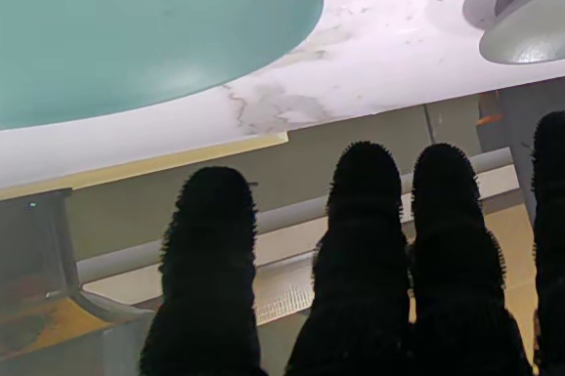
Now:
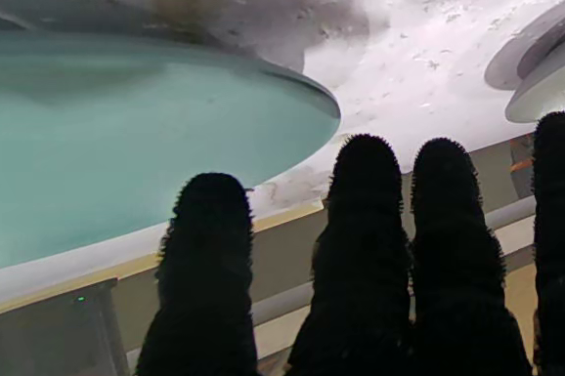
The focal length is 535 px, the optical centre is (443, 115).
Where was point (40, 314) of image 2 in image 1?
out of view
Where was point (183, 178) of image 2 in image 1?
[158, 60]
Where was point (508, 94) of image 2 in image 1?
[483, 32]
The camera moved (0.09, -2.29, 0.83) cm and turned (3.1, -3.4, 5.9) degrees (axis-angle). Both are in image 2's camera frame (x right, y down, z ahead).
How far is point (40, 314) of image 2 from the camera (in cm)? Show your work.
Same point in image 1: out of view, so can't triangulate
Depth by eye ~ 43.8 cm
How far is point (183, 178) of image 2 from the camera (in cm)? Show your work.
Same point in image 1: (158, 60)
Lens distortion: small
With the camera's turn undone = (158, 60) rotated by (-3.1, 3.4, -5.9) degrees = (196, 117)
Disparity in y = 117 - 178 = -61 px
Pixels from centre = 117 - 115 = 2 px
Depth = (focal length * move down - pixels from centre * move ahead) / disparity = (535 * (-2.29) - 2 * 0.83) / (-61) = (-1225.15 - 1.66) / (-61) = -1226.81 / (-61) = 20.1 cm
